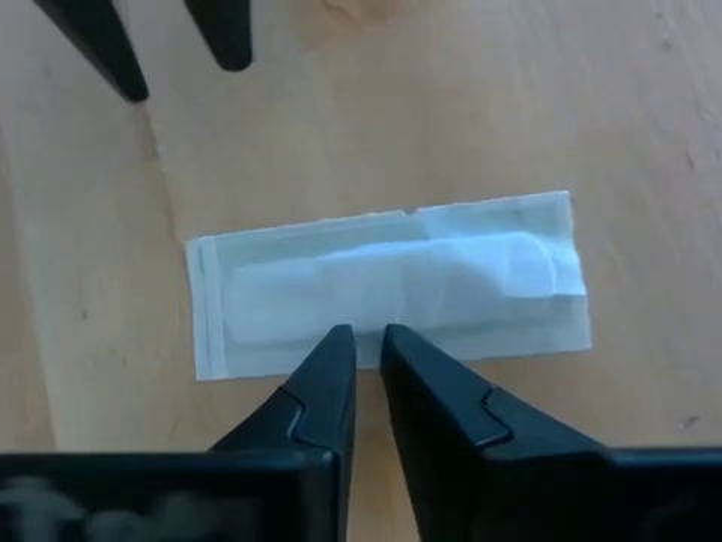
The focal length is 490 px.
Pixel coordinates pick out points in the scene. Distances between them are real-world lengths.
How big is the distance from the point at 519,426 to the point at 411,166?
0.199ft

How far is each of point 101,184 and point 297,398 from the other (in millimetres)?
82

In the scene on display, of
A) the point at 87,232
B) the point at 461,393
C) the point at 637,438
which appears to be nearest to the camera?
the point at 461,393

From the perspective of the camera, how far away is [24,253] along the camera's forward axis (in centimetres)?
11.8

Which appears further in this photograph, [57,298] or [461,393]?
[57,298]

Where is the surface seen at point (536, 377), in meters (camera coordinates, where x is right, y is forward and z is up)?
(0.034, 0.099, -0.021)

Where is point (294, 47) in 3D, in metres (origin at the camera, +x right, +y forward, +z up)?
(-0.016, 0.114, 0.052)

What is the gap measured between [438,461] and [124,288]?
82 mm

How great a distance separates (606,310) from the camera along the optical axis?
99 millimetres

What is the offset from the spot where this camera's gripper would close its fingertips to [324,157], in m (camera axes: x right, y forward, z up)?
(-0.013, 0.000, 0.043)

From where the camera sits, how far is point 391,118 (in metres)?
0.109

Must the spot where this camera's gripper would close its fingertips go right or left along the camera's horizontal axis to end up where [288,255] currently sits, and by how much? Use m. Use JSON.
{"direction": "left", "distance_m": 0.021}

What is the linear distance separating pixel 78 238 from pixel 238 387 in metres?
0.055

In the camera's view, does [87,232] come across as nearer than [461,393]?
No

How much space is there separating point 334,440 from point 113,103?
10.4 cm

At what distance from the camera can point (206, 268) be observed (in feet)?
0.360

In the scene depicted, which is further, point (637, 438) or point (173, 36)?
point (173, 36)

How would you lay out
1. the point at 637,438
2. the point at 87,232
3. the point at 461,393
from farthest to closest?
the point at 87,232
the point at 637,438
the point at 461,393

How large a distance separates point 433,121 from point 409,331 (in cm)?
4.6

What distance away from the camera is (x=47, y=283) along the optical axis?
4.59 inches

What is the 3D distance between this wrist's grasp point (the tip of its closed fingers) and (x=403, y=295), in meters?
0.015

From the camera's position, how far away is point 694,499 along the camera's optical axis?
0.036 m

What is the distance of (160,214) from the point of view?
0.114 meters

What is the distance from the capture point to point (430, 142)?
107 millimetres

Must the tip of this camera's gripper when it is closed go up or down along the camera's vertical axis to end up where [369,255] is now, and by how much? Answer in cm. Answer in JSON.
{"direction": "up", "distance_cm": 2.1}

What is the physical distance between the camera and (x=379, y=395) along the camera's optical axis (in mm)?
103

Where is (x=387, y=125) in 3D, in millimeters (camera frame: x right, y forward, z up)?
(6, 109, 32)
